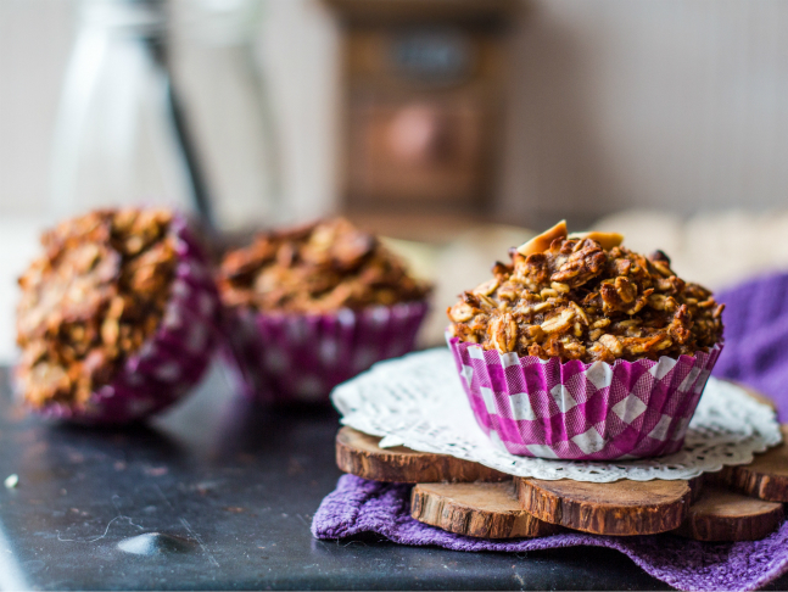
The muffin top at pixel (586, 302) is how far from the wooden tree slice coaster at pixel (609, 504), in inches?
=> about 2.1 in
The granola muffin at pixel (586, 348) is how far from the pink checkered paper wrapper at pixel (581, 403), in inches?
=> about 0.6 in
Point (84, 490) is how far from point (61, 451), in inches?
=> about 1.6 in
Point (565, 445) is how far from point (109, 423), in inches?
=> about 6.5 in
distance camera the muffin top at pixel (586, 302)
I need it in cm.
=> about 31.1 cm
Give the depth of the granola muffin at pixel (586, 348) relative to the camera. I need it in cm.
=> about 30.6 cm
